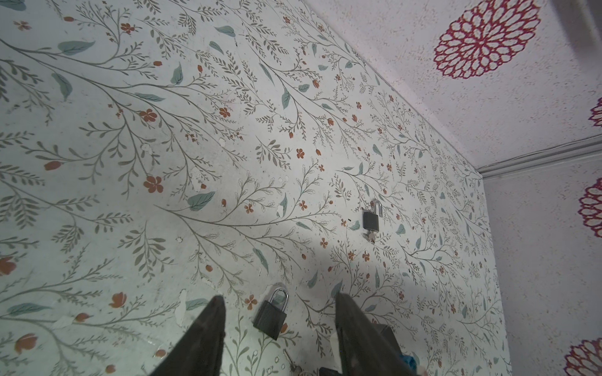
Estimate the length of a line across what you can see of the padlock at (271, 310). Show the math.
Actual span ≈ 3.3 cm
Endpoints: (261, 305), (285, 317)
Span in pixels = √((285 - 261)² + (317 - 305)²) = 27 px
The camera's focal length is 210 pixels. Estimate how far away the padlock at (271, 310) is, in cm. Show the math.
Depth = focal length × actual span / span in pixels = 210 × 3.3 / 27 = 25.7 cm
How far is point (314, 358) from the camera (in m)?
0.270
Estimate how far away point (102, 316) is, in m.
0.182
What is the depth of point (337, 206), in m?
0.352
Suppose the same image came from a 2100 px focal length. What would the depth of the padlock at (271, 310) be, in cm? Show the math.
Depth = focal length × actual span / span in pixels = 2100 × 3.3 / 27 = 256.7 cm
